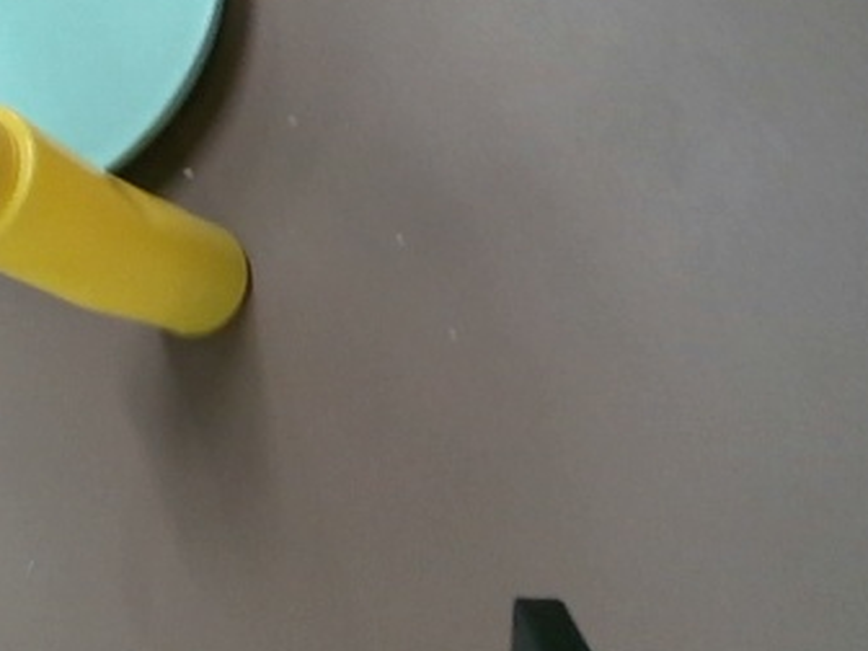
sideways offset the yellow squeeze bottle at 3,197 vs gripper Roughly 68 millimeters to the left for the yellow squeeze bottle at 3,197.
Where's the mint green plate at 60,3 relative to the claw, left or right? Left, no doubt.
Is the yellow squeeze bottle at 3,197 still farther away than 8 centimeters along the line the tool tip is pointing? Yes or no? Yes
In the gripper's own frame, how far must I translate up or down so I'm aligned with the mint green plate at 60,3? For the arm to point straight at the mint green plate at 60,3, its up/down shift in the end effector's frame is 144 millimeters up.
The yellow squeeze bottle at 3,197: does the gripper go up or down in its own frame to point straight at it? To aim directly at the yellow squeeze bottle at 3,197, the end effector must shift, in its own frame, up.
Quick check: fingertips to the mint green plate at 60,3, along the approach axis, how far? About 345 millimeters along the axis.
